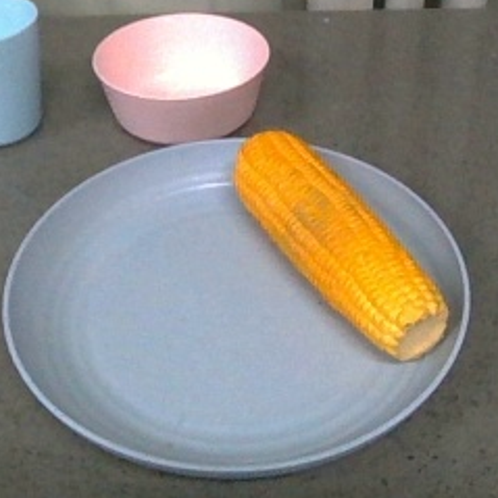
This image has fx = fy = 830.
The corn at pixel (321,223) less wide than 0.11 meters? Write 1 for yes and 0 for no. 1
